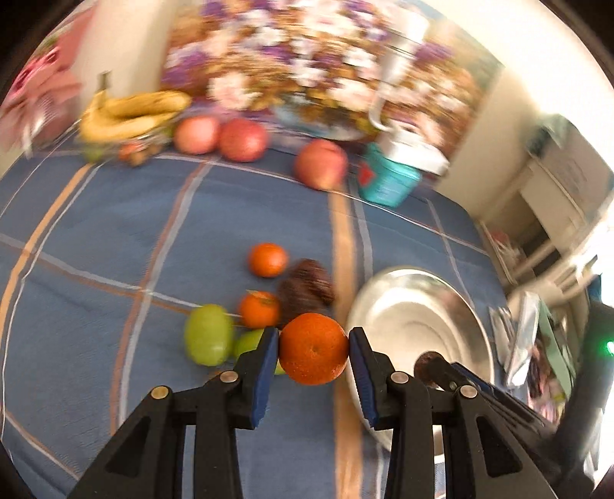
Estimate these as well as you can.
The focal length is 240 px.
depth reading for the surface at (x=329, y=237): 11.5 inches.
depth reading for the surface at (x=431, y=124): 13.1 inches.
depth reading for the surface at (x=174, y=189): 10.2 inches.
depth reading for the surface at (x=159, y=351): 6.5 inches.
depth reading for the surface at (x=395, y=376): 3.0 inches.
